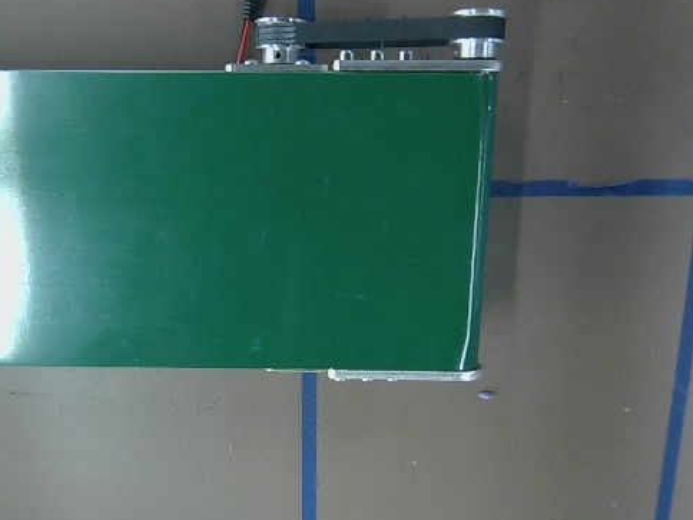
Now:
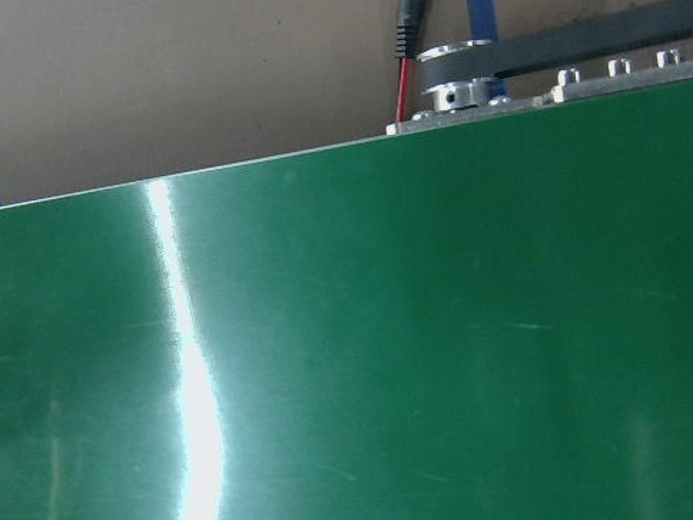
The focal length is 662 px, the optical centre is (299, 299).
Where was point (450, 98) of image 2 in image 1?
[277, 55]
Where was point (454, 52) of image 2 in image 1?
[280, 23]
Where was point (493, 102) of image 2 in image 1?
[297, 62]
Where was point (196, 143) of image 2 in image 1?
[79, 51]
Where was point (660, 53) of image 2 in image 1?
[402, 52]
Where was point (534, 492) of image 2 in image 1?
[291, 327]
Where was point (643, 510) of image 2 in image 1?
[355, 343]
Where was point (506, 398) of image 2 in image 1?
[280, 263]
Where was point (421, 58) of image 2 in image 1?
[257, 22]
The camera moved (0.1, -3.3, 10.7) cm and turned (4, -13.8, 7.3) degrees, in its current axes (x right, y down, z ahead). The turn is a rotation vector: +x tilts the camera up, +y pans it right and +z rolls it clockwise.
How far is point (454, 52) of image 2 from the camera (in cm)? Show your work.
Same point in image 1: (280, 23)
Lens distortion: small
Corrected for the turn = (280, 23) rotated by (-4, 13.8, -7.3) degrees = (407, 66)
Shift in x = 407 - 454 = -47 px
Pixels from centre = 407 - 299 = 108 px
Depth = (focal length * move right - pixels from centre * move ahead) / shift = (662 * 0.1 - 108 * 10.7) / (-47) = (66.2 - 1155.6) / (-47) = -1089.4 / (-47) = 23.2 cm
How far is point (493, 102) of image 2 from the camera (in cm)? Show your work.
Same point in image 1: (297, 62)
Lens distortion: small
Corrected for the turn = (297, 62) rotated by (-4, 13.8, -7.3) degrees = (430, 100)
Shift in x = 430 - 493 = -63 px
Pixels from centre = 430 - 299 = 131 px
Depth = (focal length * move right - pixels from centre * move ahead) / shift = (662 * 0.1 - 131 * 10.7) / (-63) = (66.2 - 1401.7) / (-63) = -1335.5 / (-63) = 21.2 cm
